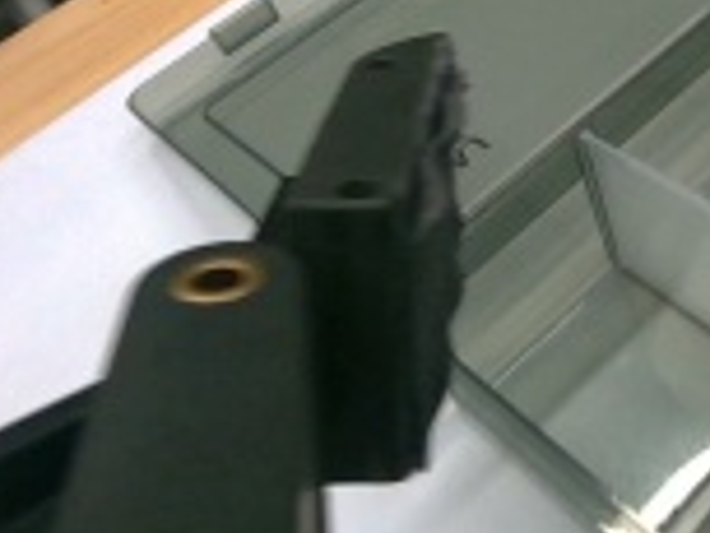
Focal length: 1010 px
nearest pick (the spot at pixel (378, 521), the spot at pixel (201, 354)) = the spot at pixel (201, 354)
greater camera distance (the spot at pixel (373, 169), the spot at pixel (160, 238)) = the spot at pixel (160, 238)
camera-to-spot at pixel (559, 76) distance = 10.2 inches
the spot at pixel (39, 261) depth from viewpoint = 11.2 inches
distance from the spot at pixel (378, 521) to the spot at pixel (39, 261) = 5.1 inches
